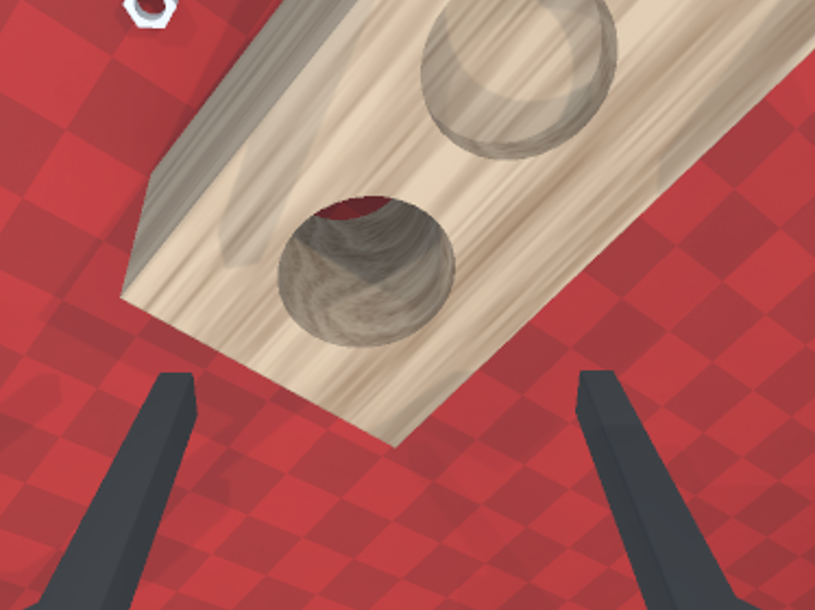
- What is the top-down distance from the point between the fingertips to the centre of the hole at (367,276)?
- 10 mm
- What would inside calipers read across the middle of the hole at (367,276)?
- 35 mm
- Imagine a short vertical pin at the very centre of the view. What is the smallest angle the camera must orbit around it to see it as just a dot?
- 36°
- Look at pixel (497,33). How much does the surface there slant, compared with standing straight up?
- 90°
